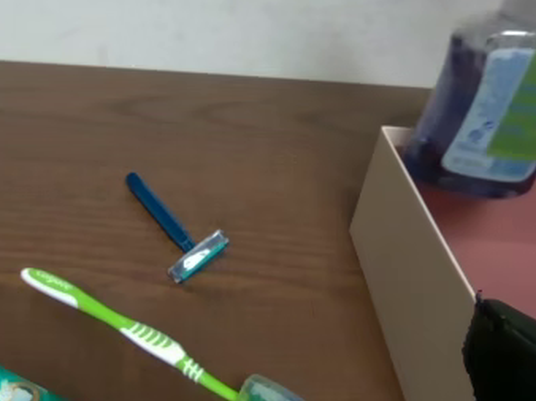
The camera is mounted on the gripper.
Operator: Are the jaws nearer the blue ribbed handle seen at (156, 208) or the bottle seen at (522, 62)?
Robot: the bottle
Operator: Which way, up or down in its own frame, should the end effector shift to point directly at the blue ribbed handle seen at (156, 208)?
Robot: down
